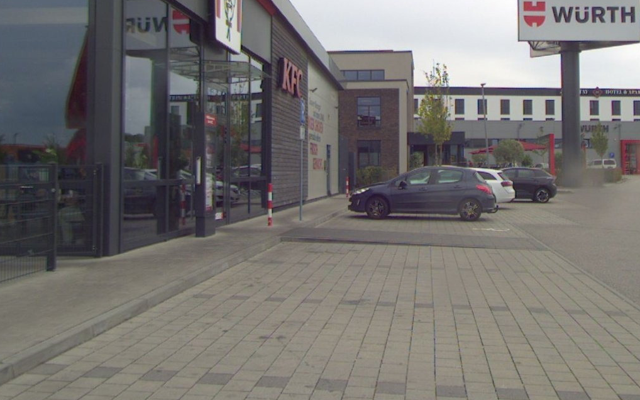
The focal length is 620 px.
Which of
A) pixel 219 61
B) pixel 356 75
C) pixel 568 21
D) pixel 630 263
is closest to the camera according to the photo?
pixel 630 263

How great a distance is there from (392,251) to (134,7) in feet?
125

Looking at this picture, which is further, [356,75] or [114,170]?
[356,75]

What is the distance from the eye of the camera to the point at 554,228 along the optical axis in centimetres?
1375

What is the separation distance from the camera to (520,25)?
1509 inches

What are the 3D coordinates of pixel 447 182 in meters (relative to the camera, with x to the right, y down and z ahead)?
(3.61, -0.47, 17.18)

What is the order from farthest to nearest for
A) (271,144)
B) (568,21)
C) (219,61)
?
(568,21) → (271,144) → (219,61)

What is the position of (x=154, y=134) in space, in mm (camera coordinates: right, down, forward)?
(-3002, -1173, 11650)

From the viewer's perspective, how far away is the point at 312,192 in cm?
2525

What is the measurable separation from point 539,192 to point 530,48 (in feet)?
69.4

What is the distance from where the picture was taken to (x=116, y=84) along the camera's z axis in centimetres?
945

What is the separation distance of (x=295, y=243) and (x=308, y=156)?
1405 centimetres

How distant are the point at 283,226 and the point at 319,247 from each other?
8.46 ft

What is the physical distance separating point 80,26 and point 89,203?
8.00ft

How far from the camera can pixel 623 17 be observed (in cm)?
3793

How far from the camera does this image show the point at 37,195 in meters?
7.86

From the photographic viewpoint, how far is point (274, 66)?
60.2ft

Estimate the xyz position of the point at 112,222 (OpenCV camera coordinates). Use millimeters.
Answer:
(-2961, 295, 9326)

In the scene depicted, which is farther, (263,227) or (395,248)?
(263,227)

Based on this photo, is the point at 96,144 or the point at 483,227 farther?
the point at 483,227

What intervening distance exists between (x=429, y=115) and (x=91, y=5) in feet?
61.7

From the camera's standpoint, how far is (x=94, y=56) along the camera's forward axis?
29.9 ft

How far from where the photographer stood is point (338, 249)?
1026cm
